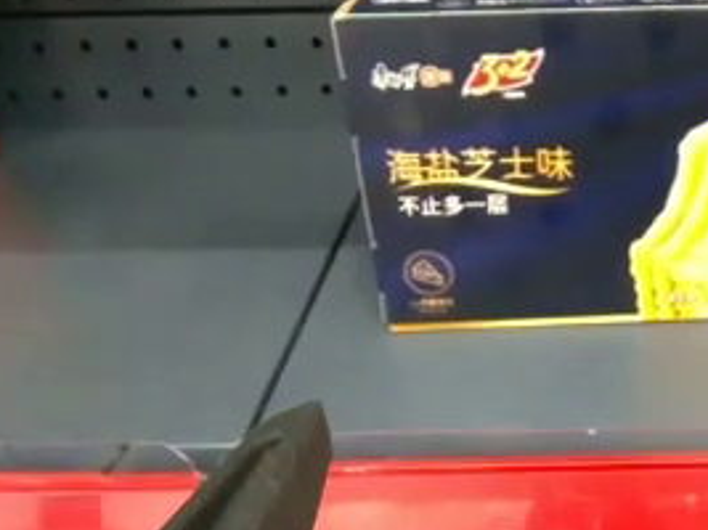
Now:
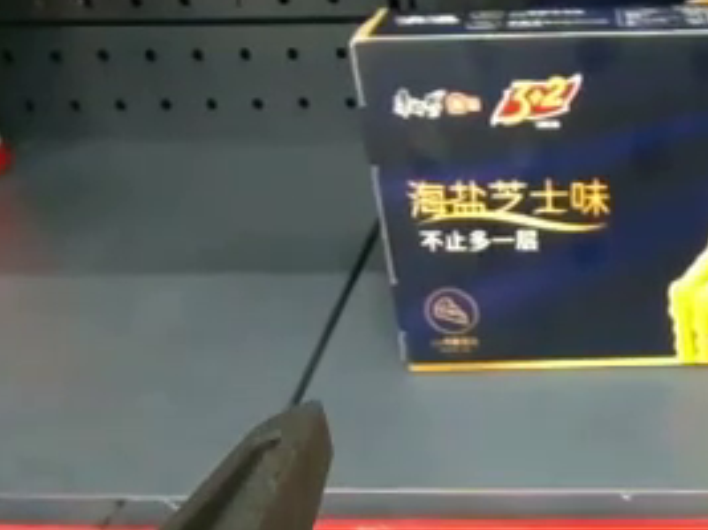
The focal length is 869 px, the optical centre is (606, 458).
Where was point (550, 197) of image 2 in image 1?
[518, 163]
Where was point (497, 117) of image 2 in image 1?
[467, 89]
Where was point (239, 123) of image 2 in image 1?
[219, 109]
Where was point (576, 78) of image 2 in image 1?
[539, 51]
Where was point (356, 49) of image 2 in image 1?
[336, 26]
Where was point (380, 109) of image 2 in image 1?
[359, 82]
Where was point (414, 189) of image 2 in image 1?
[392, 157]
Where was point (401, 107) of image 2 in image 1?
[379, 79]
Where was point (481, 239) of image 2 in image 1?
[455, 204]
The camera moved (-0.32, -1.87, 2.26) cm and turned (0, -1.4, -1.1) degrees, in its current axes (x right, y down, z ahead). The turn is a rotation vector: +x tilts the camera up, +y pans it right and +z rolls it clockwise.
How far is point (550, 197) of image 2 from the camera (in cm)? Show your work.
Same point in image 1: (518, 163)
Lens distortion: small
Corrected for the turn = (518, 163) rotated by (0, 1.4, 1.1) degrees = (545, 162)
Parallax in y = 162 − 197 = -35 px
Pixels from centre = 162 − 458 = -296 px
Depth = (focal length × move down − pixels from centre × move ahead) / parallax = (869 × (-1.87) − (-296) × 2.26) / (-35) = (-1625.03 − (-668.96)) / (-35) = -956.07 / (-35) = 27.3 cm
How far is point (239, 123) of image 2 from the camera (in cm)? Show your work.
Same point in image 1: (219, 109)
Lens distortion: small
Corrected for the turn = (219, 109) rotated by (0, 1.4, 1.1) degrees = (251, 106)
Parallax in y = 106 − 123 = -17 px
Pixels from centre = 106 − 458 = -352 px
Depth = (focal length × move down − pixels from centre × move ahead) / parallax = (869 × (-1.87) − (-352) × 2.26) / (-17) = (-1625.03 − (-795.52)) / (-17) = -829.51 / (-17) = 48.8 cm
